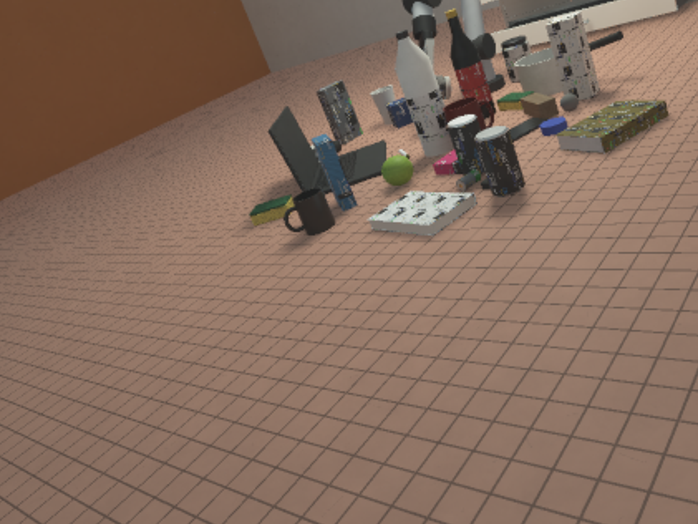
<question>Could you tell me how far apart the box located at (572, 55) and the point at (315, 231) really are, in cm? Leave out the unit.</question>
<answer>76</answer>
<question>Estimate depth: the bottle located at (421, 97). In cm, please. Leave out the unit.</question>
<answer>158</answer>
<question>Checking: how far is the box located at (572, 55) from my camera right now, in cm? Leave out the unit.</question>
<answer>156</answer>
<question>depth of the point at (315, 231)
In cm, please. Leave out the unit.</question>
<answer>143</answer>
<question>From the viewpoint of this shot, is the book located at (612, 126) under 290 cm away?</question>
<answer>yep</answer>
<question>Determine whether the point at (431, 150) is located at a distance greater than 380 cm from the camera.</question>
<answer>nope</answer>
